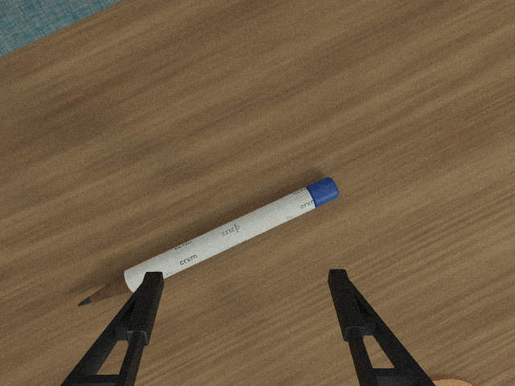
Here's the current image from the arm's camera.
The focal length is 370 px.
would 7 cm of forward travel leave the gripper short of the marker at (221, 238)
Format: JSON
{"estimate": false}
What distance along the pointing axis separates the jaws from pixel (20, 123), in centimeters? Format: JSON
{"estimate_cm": 3.6}
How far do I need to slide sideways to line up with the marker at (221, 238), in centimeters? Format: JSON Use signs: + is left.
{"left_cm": 1.1}
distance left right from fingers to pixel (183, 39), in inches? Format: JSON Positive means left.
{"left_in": 0.9}
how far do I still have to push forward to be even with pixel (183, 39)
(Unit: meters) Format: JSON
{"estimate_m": 0.053}
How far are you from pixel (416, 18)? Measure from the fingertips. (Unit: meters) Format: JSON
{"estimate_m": 0.135}
